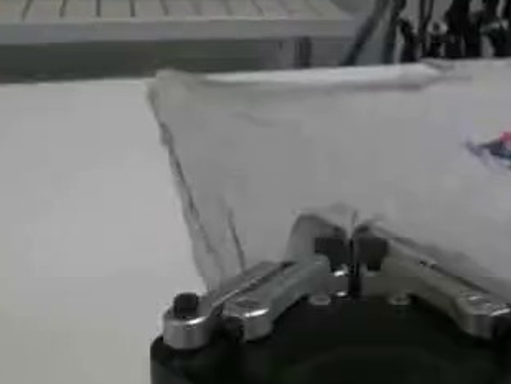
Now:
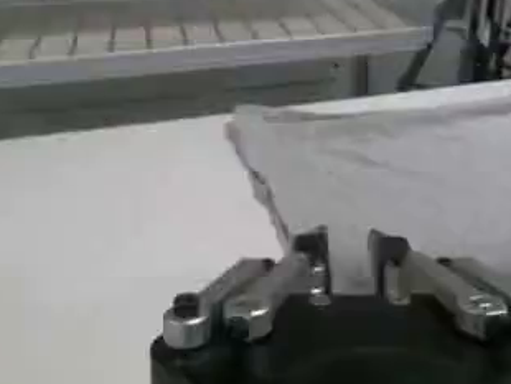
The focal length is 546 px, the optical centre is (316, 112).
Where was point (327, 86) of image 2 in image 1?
[266, 63]
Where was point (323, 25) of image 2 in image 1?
[266, 7]
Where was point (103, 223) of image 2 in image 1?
[33, 154]
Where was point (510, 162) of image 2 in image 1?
[374, 129]
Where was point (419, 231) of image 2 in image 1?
[283, 173]
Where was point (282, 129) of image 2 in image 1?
[195, 93]
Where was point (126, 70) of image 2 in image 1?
[74, 36]
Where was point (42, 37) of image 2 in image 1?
out of view
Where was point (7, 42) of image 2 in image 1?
out of view
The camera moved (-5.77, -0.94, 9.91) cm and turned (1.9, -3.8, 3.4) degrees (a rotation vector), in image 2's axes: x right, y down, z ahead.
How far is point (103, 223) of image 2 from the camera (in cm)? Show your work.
Match in image 1: (33, 154)
Lens distortion: small
Corrected for the turn = (33, 154) rotated by (-1.9, 3.8, -3.4) degrees = (80, 186)
Disparity in y = 186 − 223 = -37 px
Pixels from centre = 186 − 112 = 74 px
Depth = (focal length × move down − pixels from centre × move ahead) / disparity = (546 × (-0.94) − 74 × 9.91) / (-37) = (-513.24 − 733.34) / (-37) = -1246.58 / (-37) = 33.7 cm
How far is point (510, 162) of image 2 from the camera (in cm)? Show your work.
Match in image 1: (374, 129)
Lens distortion: small
Corrected for the turn = (374, 129) rotated by (-1.9, 3.8, -3.4) degrees = (412, 143)
Disparity in x = 412 − 510 = -98 px
Pixels from centre = 412 − 316 = 96 px
Depth = (focal length × move right − pixels from centre × move ahead) / disparity = (546 × (-5.77) − 96 × 9.91) / (-98) = (-3150.42 − 951.36) / (-98) = -4101.78 / (-98) = 41.9 cm
